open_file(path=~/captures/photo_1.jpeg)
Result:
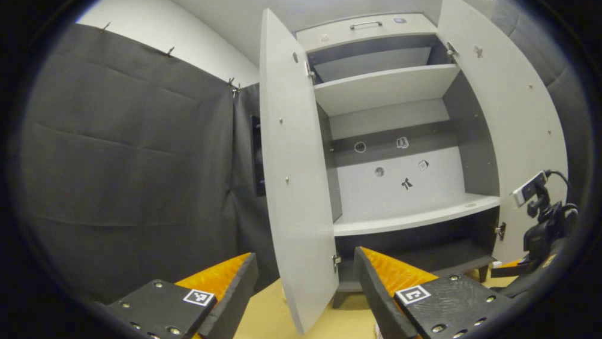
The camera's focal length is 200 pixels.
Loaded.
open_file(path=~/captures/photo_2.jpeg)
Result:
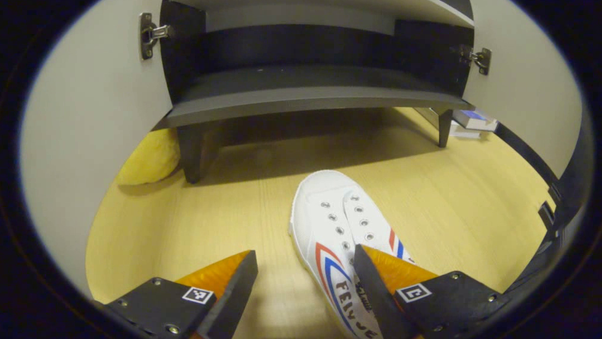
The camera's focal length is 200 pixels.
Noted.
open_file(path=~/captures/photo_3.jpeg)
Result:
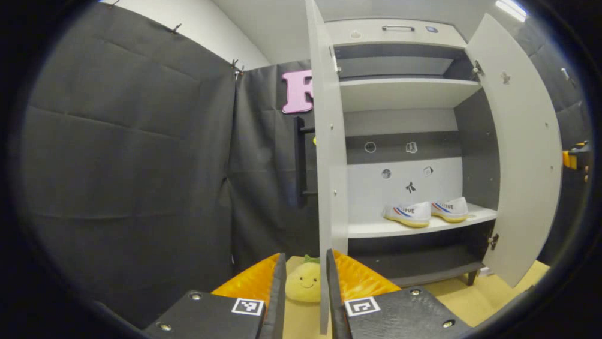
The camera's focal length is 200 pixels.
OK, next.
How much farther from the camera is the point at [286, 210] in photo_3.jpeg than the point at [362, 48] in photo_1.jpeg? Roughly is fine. 23 inches
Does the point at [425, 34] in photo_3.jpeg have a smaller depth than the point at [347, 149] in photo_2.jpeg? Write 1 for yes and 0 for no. 0
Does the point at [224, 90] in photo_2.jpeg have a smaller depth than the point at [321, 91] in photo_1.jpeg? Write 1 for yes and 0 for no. 1
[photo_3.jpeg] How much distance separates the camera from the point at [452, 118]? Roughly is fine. about 24 inches
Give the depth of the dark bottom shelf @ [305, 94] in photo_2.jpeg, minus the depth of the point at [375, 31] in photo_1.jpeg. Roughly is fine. -10 inches
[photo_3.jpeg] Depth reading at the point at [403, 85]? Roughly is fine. about 19 inches
